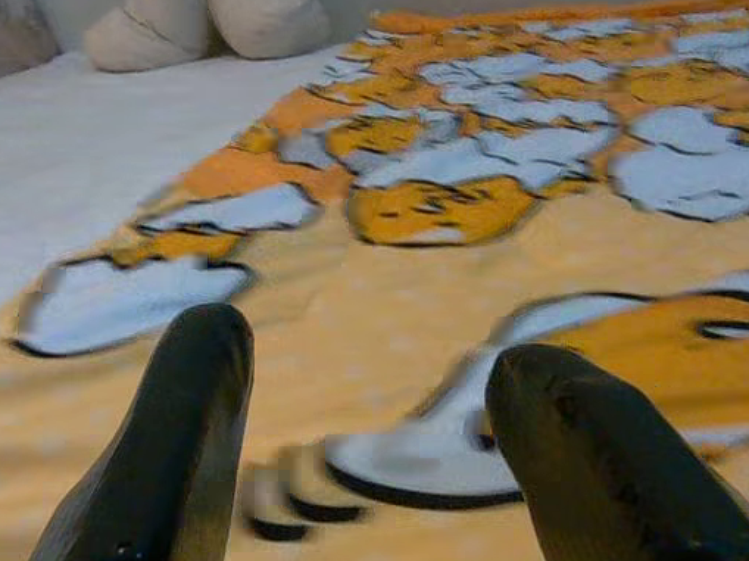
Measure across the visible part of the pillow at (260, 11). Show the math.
Actual span ≈ 20.2 cm
Endpoints: (211, 11), (324, 11)
Span in pixels = 324 - 211 = 113 px
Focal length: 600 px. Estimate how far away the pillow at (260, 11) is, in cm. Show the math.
Distance from the camera = focal length · actual span / span in pixels = 600 · 20.2 / 113 = 107.3 cm
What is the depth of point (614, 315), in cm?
28.4
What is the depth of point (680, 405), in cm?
22.8
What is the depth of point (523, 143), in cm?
51.7
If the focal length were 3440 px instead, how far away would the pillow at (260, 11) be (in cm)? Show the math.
Distance from the camera = focal length · actual span / span in pixels = 3440 · 20.2 / 113 = 614.9 cm
